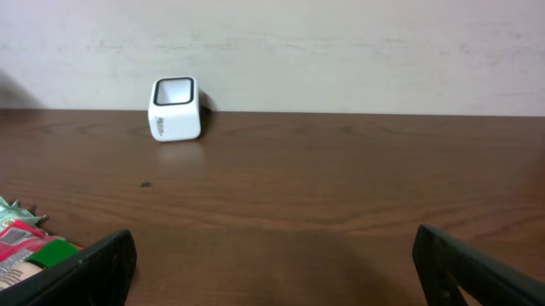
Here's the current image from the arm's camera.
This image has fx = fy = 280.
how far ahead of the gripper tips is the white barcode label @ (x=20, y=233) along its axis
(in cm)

15.3 cm

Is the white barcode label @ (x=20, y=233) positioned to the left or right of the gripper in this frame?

left

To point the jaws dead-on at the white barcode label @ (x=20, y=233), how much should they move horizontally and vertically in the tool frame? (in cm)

26.5 cm to the left, 12.8 cm down

